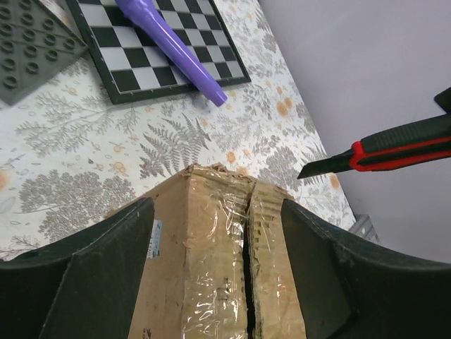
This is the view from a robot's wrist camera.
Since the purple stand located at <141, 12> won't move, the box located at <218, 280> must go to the left in the image to meet it.
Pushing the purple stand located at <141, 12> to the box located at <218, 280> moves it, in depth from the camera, closer
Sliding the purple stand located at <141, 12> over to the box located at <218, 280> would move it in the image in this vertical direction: down.
